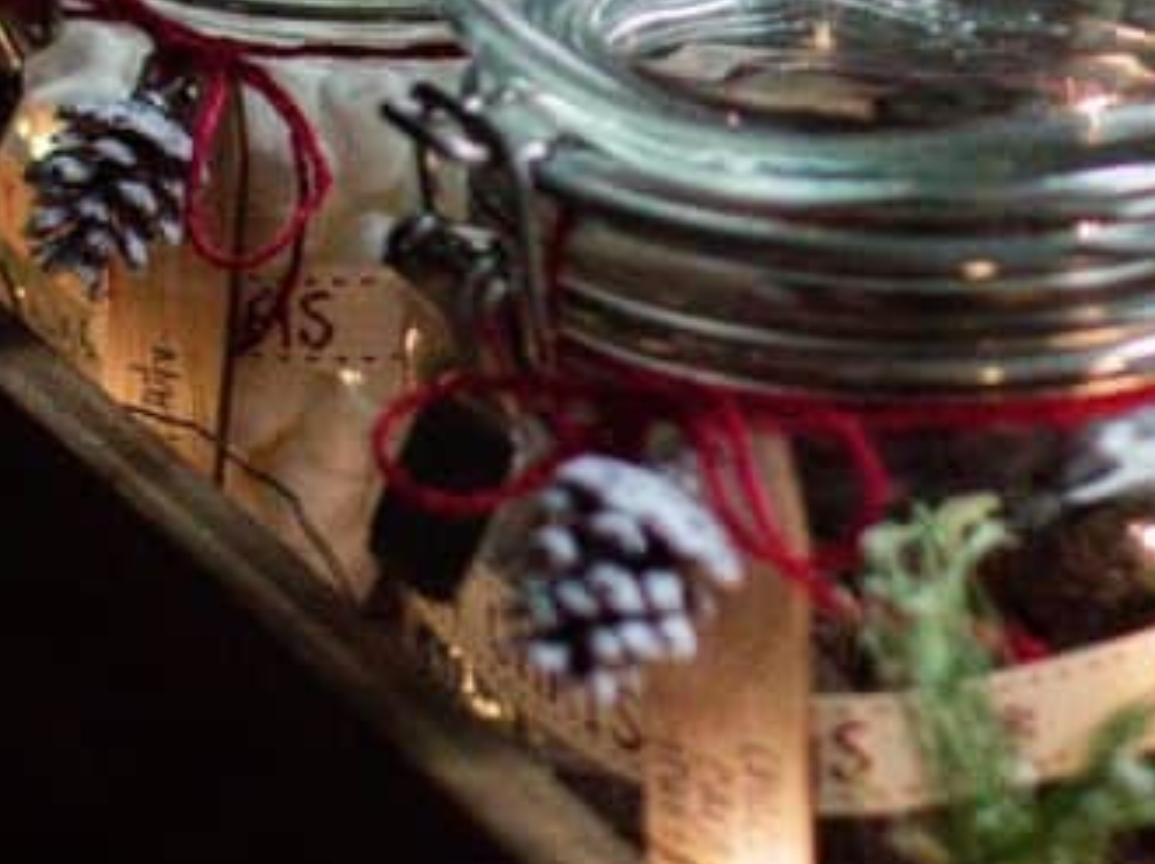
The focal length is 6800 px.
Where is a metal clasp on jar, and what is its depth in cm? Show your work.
Location: (484, 239)
Edges: (446, 85), (523, 365)
Size in the image = √((523 − 446)² + (365 − 85)²) = 290 px
Physical size ≈ 3.5 cm
Distance = focal length × physical size ÷ size in the image = 6800 × 3.5 ÷ 290 = 82.1 cm
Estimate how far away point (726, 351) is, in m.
0.792
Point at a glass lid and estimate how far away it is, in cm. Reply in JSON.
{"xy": [925, 22], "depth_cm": 84.3}
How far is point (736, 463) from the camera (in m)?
0.784
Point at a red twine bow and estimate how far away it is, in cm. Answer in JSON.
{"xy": [743, 421], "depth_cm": 78.7}
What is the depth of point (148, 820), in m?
0.862
